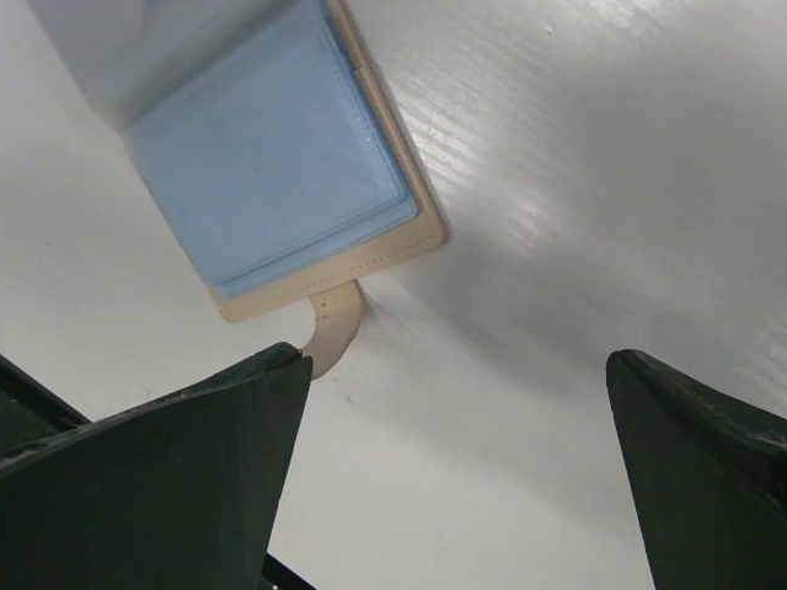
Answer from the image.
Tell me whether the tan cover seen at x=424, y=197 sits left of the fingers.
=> Yep.
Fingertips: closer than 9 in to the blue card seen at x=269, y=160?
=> Yep.
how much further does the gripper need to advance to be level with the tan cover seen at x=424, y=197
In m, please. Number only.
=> 0.051
